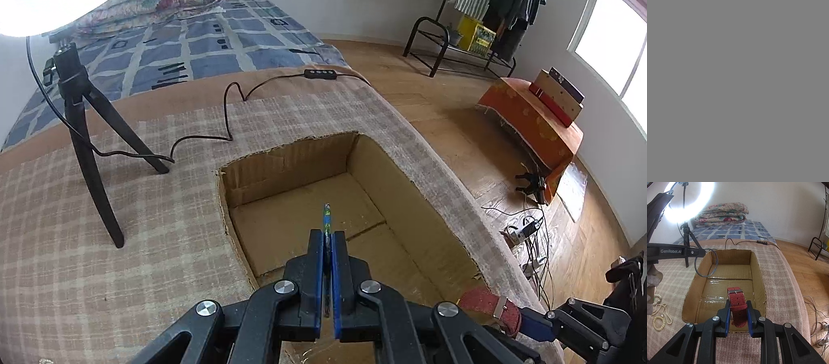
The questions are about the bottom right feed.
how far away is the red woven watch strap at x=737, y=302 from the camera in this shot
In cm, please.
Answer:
I'd estimate 9.7 centimetres.
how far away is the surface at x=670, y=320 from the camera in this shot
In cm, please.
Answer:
I'd estimate 16.9 centimetres.
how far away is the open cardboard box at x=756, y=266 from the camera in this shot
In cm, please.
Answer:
I'd estimate 25.6 centimetres.
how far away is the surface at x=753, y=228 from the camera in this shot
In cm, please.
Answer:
I'd estimate 89.1 centimetres.
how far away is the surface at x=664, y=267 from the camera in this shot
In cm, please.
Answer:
I'd estimate 35.1 centimetres.
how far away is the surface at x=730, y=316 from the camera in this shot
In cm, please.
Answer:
I'd estimate 8.2 centimetres.
